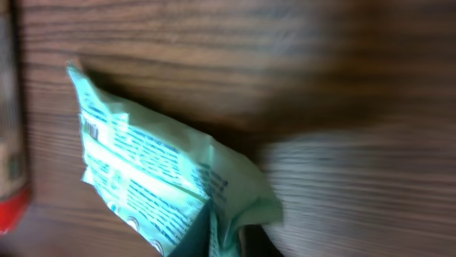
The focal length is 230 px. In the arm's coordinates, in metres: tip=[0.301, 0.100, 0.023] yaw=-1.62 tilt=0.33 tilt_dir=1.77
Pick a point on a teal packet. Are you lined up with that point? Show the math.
Teal packet: pixel (184, 188)
Going straight down, the gripper lands at: (245, 166)
Offset right in the picture ≈ -0.028 m
Offset up in the picture ≈ -0.008 m
Picture right, in the arm's axes = (cos(yaw), sin(yaw)) = (cos(-1.62), sin(-1.62)) = (-0.049, -0.999)
Picture up, in the arm's axes = (-sin(yaw), cos(yaw)) = (0.999, -0.049)
Move = offset right × picture right + offset up × picture up = -0.028 × (-0.049, -0.999) + (-0.008) × (0.999, -0.049) = (-0.007, 0.028) m
Target = tip + move = (0.301, 0.100) + (-0.007, 0.028) = (0.294, 0.128) m
Distance to move = √((-0.007)² + 0.028²) = 0.029 m
Lined up (within 0.02 m)? 0.029 ≥ 0.02, so no
